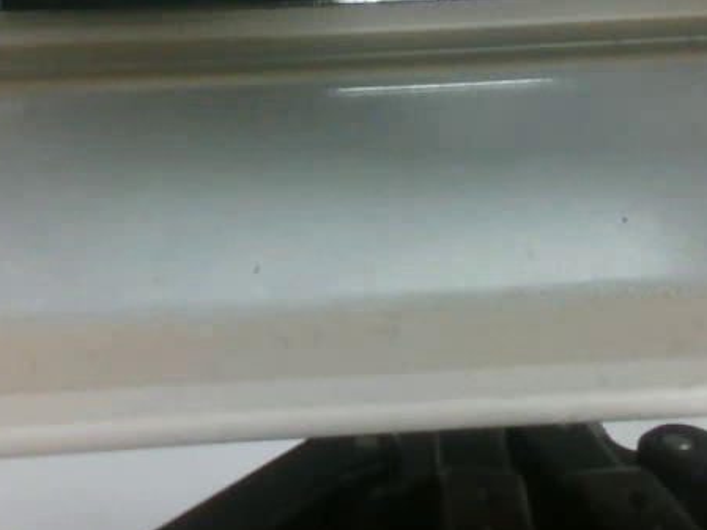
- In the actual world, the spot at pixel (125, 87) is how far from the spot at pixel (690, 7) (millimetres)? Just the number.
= 231
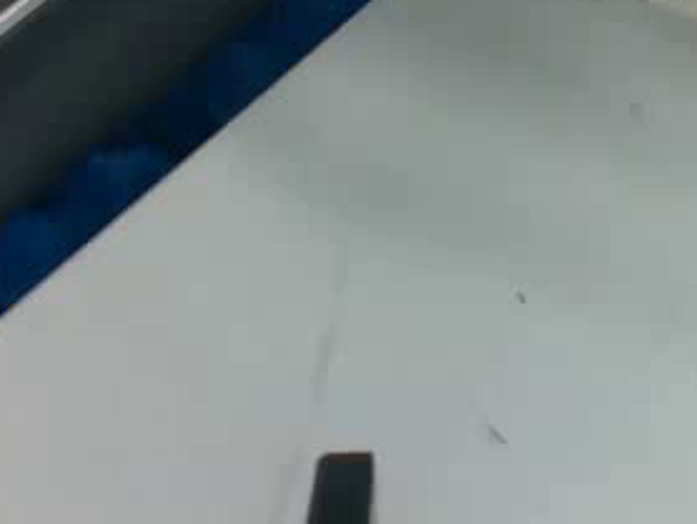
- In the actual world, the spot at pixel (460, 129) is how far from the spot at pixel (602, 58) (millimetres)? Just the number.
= 67
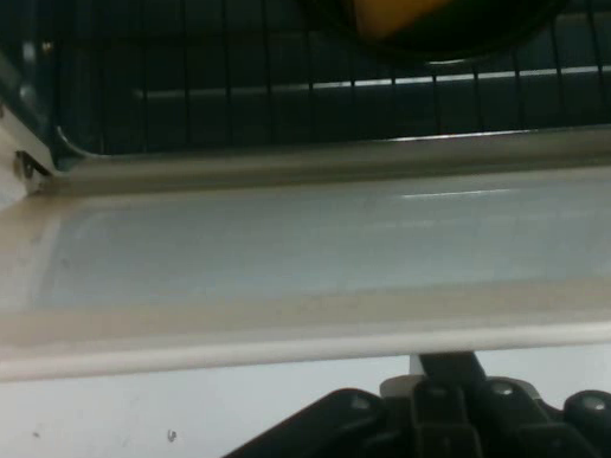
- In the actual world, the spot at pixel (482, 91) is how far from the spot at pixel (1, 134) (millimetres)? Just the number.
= 248
